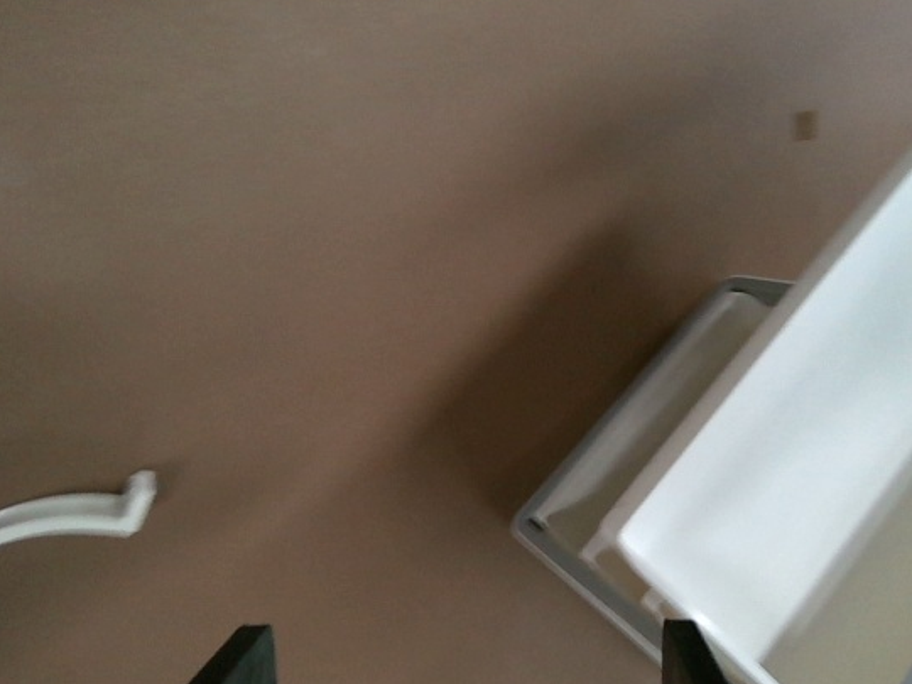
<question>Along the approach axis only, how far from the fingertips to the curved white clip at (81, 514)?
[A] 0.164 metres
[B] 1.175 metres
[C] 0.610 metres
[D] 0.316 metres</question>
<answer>A</answer>
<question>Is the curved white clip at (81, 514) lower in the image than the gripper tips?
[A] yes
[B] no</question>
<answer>B</answer>
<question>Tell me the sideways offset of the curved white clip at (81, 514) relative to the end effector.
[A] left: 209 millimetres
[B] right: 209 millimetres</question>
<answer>A</answer>
